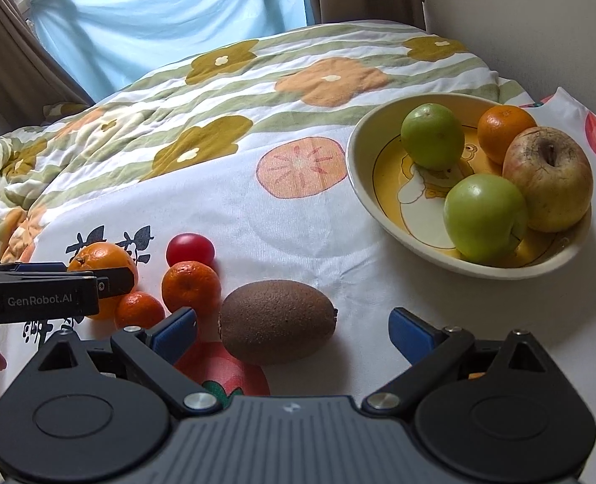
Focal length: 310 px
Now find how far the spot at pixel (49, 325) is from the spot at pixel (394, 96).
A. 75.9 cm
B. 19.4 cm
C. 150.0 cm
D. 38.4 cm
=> A. 75.9 cm
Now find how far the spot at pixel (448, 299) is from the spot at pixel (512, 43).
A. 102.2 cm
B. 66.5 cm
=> A. 102.2 cm
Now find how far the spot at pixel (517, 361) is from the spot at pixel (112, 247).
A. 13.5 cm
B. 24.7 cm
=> B. 24.7 cm
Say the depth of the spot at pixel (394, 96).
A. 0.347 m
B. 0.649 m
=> B. 0.649 m
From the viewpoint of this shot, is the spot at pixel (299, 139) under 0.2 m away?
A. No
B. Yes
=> A. No
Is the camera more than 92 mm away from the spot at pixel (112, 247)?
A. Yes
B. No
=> A. Yes
